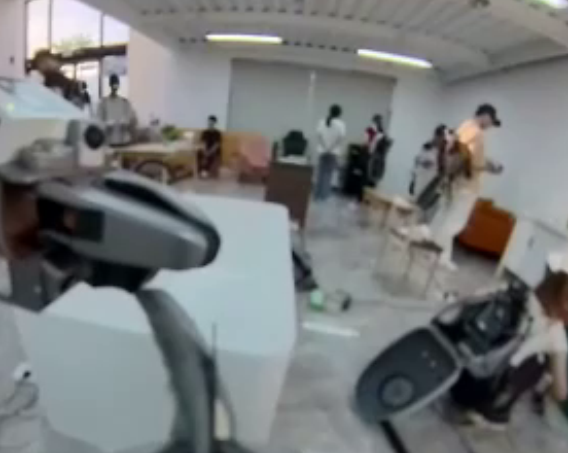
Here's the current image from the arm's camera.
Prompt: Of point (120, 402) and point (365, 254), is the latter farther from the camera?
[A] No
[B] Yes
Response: B

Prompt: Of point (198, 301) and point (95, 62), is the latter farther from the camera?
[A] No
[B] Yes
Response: B

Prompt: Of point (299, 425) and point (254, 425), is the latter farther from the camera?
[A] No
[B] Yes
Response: A

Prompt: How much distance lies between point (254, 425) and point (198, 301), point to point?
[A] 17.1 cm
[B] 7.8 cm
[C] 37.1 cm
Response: C

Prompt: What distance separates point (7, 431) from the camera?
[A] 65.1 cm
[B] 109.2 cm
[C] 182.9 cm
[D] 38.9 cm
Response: A

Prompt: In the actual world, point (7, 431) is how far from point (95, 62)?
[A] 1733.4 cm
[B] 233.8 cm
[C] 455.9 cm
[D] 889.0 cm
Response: D

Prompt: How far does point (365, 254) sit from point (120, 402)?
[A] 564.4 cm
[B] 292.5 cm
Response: B

